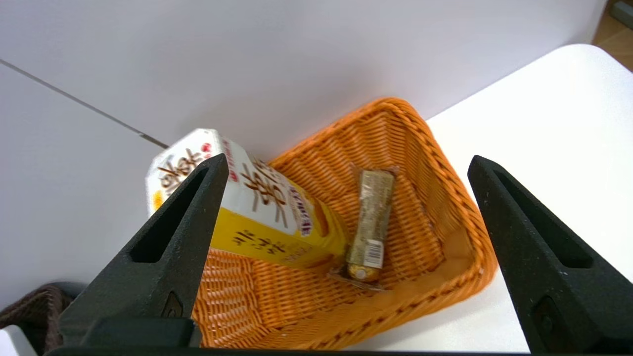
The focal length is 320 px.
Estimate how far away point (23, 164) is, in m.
0.269
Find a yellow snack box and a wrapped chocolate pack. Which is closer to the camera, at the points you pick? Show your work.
Yellow snack box: at (266, 217), depth ≈ 21.2 cm
Wrapped chocolate pack: at (369, 227), depth ≈ 31.3 cm
Comparison: 21.2 < 31.3
Answer: yellow snack box
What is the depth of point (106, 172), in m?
0.305
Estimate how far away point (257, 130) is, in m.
0.319
